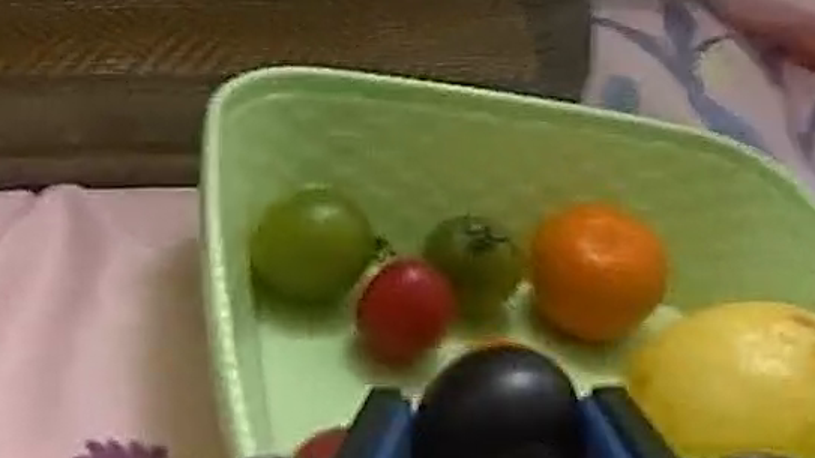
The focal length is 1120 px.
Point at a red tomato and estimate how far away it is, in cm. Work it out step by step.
Location: (405, 313)
Endpoints: (369, 353), (437, 271)
Apparent size = sqrt((437 - 369)^2 + (353 - 271)^2) = 107 px
Real size: about 2.5 cm
Depth = focal length * real size / apparent size = 1120 * 2.5 / 107 = 26.2 cm
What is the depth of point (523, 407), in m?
0.143
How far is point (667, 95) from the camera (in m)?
0.434
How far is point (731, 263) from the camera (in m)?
0.319
